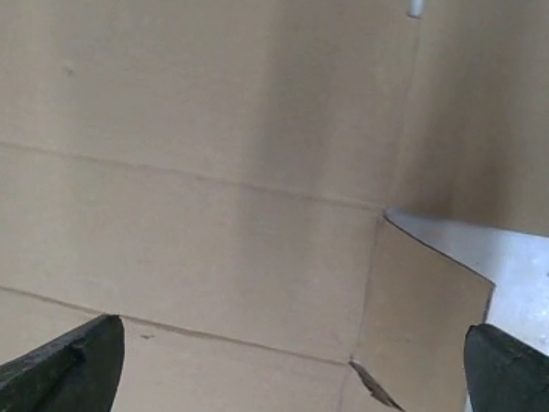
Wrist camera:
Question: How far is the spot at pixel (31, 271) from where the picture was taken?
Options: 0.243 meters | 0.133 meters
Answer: 0.243 meters

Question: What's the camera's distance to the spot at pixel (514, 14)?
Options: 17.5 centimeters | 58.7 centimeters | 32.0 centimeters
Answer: 17.5 centimeters

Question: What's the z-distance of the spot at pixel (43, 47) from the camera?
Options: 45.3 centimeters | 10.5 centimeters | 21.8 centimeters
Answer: 21.8 centimeters

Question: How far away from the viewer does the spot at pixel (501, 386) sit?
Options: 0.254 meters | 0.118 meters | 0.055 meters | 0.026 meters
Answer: 0.118 meters

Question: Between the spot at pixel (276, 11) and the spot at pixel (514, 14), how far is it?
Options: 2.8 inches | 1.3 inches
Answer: 2.8 inches

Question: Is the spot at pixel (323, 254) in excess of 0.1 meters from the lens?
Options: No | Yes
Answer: Yes

